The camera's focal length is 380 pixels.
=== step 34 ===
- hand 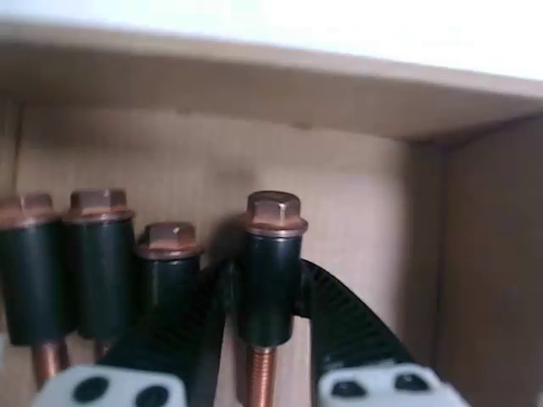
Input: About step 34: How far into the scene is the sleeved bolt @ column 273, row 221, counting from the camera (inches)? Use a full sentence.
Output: The sleeved bolt @ column 273, row 221 appears at a camera distance of 4.3 inches.
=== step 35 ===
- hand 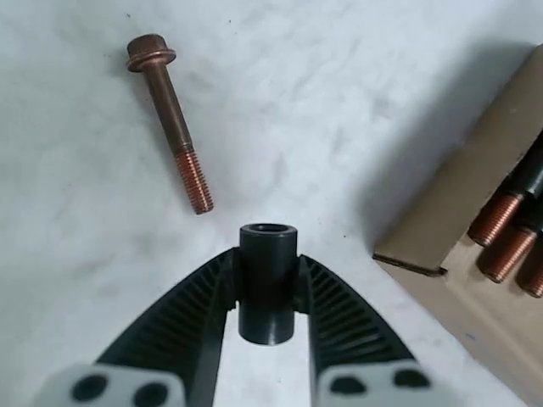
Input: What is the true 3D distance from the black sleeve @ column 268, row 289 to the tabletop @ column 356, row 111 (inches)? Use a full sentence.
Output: Between the black sleeve @ column 268, row 289 and the tabletop @ column 356, row 111, the distance is 3.9 inches.
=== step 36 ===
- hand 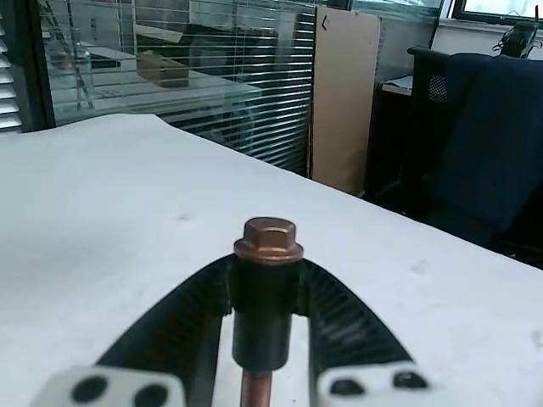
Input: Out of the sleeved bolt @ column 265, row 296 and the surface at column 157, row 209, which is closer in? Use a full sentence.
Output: Of the sleeved bolt @ column 265, row 296 and the surface at column 157, row 209, the camera is closer to the sleeved bolt @ column 265, row 296.
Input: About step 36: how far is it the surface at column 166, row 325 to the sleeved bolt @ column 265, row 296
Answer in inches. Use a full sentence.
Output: The segment joining the surface at column 166, row 325 and the sleeved bolt @ column 265, row 296 has a length of 1.5 inches.
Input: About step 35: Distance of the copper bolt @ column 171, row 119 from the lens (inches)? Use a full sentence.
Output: The z-distance from the camera to the copper bolt @ column 171, row 119 is 6.1 inches.
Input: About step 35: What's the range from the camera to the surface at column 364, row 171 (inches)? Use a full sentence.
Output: The camera depth at the surface at column 364, row 171 is 7.1 inches.
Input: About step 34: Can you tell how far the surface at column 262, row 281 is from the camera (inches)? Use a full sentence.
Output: The range from the camera to the surface at column 262, row 281 is 4.4 inches.
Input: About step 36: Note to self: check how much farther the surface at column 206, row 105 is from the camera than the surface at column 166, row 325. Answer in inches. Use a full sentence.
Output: Along the optical axis, the surface at column 206, row 105 is offset behind the surface at column 166, row 325 by 36.1 inches.
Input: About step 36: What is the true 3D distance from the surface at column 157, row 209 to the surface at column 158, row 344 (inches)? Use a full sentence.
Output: The segment joining the surface at column 157, row 209 and the surface at column 158, row 344 has a length of 13.9 inches.
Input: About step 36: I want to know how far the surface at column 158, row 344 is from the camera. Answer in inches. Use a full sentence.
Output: The surface at column 158, row 344 has a depth from the camera of 3.6 inches.
